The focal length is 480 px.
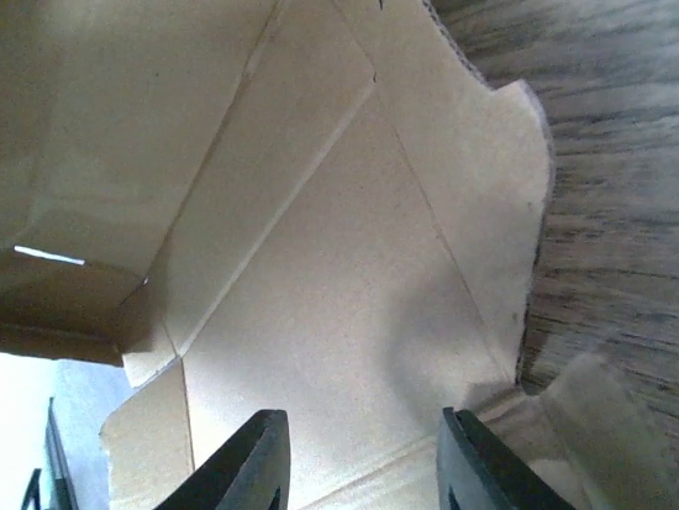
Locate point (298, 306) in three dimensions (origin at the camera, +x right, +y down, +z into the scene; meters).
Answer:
(-0.013, 0.017, 0.155)

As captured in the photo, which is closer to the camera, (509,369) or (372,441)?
(509,369)

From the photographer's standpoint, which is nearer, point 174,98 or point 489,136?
point 489,136

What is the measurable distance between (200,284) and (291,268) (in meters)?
0.073

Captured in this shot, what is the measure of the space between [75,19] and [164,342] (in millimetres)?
153

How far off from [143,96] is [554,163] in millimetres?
144

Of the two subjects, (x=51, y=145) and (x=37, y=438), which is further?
(x=37, y=438)

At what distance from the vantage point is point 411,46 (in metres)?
0.116

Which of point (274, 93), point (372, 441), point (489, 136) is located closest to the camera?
point (489, 136)

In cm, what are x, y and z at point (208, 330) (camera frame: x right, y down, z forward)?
(-5.7, 3.3, 21.2)

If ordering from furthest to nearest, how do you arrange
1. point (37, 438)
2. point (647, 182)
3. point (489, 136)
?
point (37, 438) → point (489, 136) → point (647, 182)

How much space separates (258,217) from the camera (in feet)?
0.580

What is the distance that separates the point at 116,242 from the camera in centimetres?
22.9

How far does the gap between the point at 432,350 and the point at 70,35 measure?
0.144 metres

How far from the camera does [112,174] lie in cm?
19.7

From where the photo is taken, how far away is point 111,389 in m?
0.370

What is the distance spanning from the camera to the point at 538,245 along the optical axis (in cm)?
8.9

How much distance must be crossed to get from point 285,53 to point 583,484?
0.145 meters

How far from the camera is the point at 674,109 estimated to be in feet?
0.236

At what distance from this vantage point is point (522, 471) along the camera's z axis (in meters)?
0.065

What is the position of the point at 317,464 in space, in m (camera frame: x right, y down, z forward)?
(-0.006, 0.062, 0.140)

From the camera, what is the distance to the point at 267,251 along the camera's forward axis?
0.172m

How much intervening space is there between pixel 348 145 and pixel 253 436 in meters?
0.086
